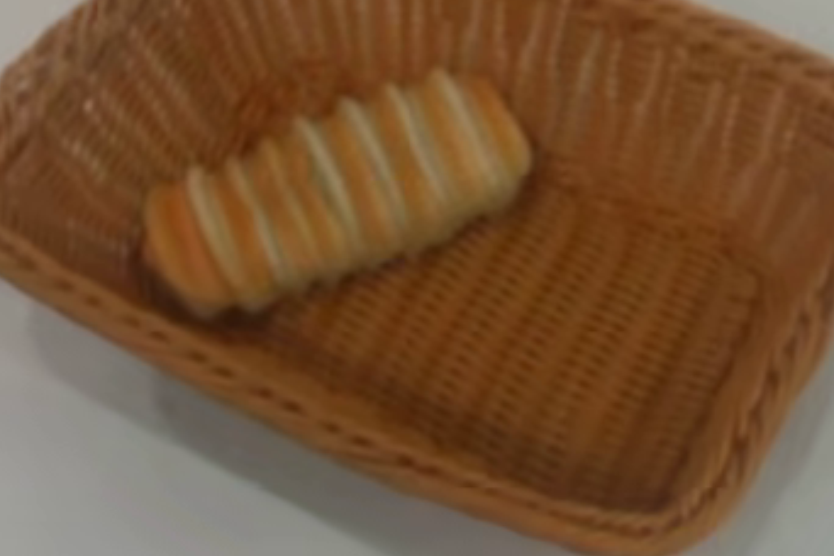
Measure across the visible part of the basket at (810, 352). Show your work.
Real size ≈ 28.8 cm
Edges: (72, 13), (812, 370)
Size in pixels = √((812 - 72)² + (370 - 13)²) = 822 px
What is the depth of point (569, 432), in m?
0.55
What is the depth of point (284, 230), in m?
0.54
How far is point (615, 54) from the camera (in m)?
0.55
